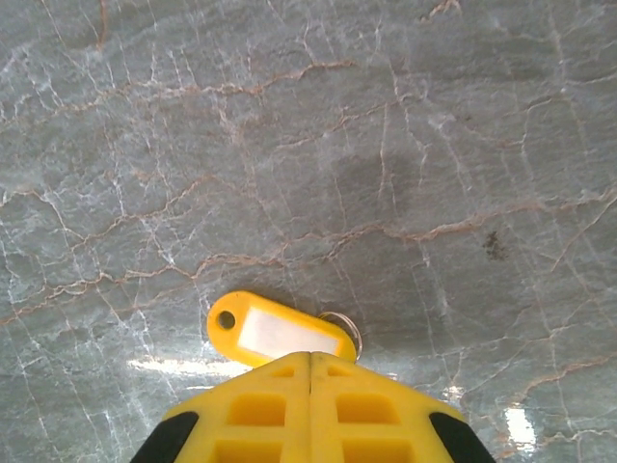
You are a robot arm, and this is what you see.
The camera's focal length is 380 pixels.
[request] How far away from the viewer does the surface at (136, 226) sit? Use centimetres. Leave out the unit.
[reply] 12.6
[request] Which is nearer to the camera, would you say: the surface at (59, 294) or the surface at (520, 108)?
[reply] surface at (520, 108)
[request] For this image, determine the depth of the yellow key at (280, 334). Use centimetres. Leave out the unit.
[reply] 11.9
